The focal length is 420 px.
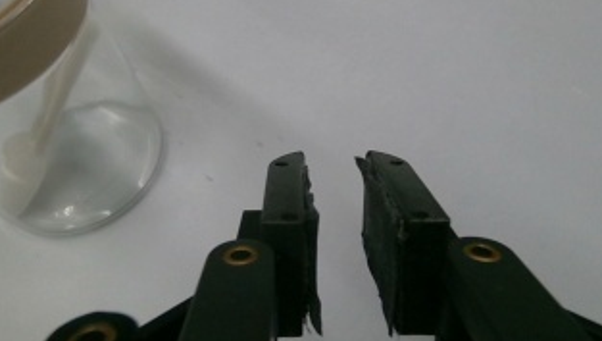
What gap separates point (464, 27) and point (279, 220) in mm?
185

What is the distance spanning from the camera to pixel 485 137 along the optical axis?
0.591 feet

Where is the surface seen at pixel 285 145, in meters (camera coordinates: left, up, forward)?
(0.007, 0.011, 0.189)

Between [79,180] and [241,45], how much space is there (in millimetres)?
105

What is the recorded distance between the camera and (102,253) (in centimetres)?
17.0

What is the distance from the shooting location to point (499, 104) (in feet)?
0.62

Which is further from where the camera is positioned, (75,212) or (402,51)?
(402,51)

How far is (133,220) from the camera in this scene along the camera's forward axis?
17.7 cm

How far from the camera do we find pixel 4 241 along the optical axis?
6.95 inches

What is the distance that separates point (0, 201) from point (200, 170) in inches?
3.39

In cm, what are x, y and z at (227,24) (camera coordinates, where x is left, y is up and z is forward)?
(4.2, 8.3, 23.4)

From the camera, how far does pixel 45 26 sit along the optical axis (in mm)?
114

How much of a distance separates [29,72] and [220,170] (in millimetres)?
85

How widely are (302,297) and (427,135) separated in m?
0.12

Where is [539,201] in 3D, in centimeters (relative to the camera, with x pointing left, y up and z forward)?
(-9.3, -1.2, 16.3)

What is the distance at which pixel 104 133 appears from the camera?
201mm

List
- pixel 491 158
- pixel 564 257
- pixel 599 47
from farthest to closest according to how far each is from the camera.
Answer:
pixel 599 47 → pixel 491 158 → pixel 564 257

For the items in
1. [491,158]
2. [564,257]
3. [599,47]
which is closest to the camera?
[564,257]

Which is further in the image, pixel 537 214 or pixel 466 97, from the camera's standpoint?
pixel 466 97

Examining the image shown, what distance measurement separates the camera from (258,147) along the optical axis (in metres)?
0.19

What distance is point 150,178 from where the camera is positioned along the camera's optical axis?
0.19 meters

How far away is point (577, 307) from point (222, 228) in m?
0.13

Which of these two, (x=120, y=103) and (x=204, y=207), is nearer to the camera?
(x=204, y=207)
